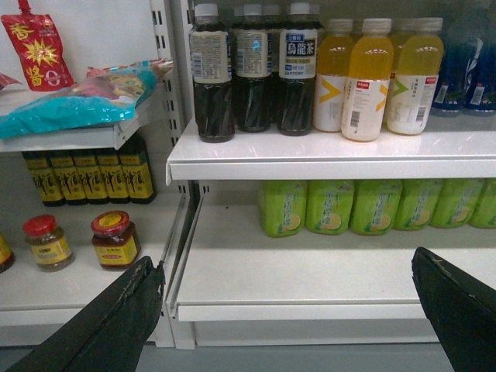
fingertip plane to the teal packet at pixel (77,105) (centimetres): 35.2
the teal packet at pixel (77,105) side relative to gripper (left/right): left
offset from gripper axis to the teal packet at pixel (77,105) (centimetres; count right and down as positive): -24.4, 4.7
